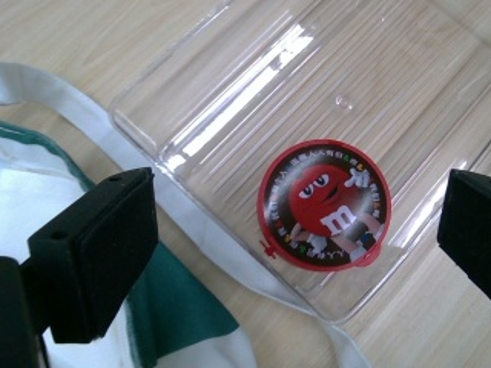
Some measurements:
* **width (the round red candy tin):** 6.3 cm
* **distance from camera to the round red candy tin:** 15.8 cm
